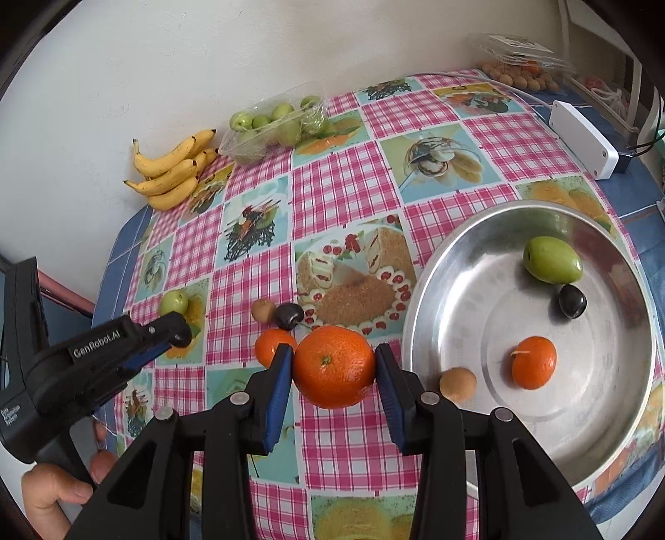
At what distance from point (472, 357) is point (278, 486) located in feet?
0.65

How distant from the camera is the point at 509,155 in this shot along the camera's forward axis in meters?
0.21

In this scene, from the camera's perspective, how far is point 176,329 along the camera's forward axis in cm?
17.7

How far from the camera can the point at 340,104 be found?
14.31 inches

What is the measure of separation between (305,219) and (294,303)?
103mm

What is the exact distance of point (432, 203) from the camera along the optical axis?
223 millimetres

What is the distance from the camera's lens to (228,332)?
0.850 feet

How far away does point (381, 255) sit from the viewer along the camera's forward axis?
0.23 metres

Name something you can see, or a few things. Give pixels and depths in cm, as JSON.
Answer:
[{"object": "big orange", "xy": [333, 366], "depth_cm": 10.1}]

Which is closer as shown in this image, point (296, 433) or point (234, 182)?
point (296, 433)

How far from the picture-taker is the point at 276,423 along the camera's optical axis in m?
0.07

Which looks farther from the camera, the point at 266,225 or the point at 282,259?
the point at 266,225

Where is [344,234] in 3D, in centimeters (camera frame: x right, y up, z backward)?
(1.3, 5.1, -24.8)

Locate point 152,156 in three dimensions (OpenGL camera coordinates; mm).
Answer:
(-409, 295, -421)

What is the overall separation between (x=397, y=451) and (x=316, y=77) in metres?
0.54

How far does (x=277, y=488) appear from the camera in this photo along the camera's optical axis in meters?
0.17

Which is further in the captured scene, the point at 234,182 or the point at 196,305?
the point at 234,182

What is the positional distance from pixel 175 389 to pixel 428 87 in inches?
23.10
